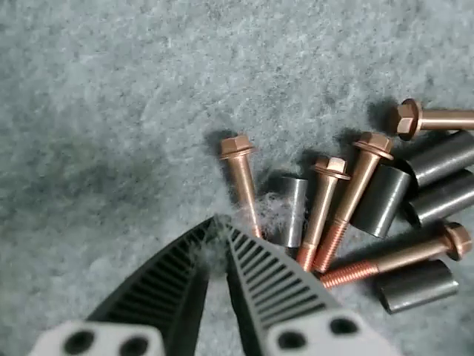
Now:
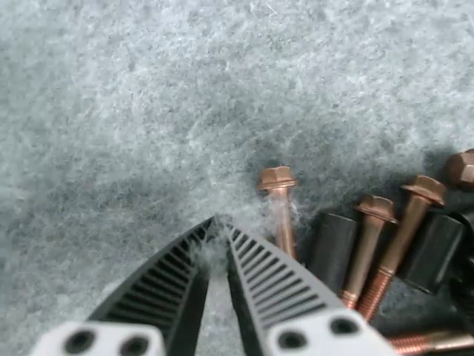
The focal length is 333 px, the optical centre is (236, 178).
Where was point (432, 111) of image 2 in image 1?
[372, 62]
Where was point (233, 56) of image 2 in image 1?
[174, 31]
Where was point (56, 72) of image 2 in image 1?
[6, 70]
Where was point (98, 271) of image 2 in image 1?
[82, 252]
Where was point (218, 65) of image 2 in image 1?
[160, 42]
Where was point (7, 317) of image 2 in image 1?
[12, 301]
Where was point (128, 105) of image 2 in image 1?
[80, 95]
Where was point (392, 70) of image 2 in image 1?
[331, 24]
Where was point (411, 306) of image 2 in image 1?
[361, 245]
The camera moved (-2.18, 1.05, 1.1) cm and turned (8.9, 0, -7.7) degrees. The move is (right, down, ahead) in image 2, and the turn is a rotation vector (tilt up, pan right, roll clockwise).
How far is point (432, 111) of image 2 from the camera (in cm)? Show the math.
In image 1: (372, 62)
Lens distortion: small
With the camera's turn undone = (372, 62) rotated by (-8.9, 0, 7.7) degrees = (377, 136)
Disparity in x = 377 - 432 = -55 px
Pixels from centre = 377 - 236 = 141 px
Depth = (focal length · move right - pixels from centre · move ahead) / disparity = (333 · (-2.18) - 141 · 1.1) / (-55) = (-725.94 - 155.1) / (-55) = -881.04 / (-55) = 16.0 cm
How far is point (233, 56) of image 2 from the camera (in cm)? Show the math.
In image 1: (174, 31)
Lens distortion: small
With the camera's turn undone = (174, 31) rotated by (-8.9, 0, 7.7) degrees = (193, 83)
Disparity in x = 193 - 233 = -40 px
Pixels from centre = 193 - 236 = -43 px
Depth = (focal length · move right - pixels from centre · move ahead) / disparity = (333 · (-2.18) - (-43) · 1.1) / (-40) = (-725.94 - (-47.3)) / (-40) = -678.64 / (-40) = 17.0 cm
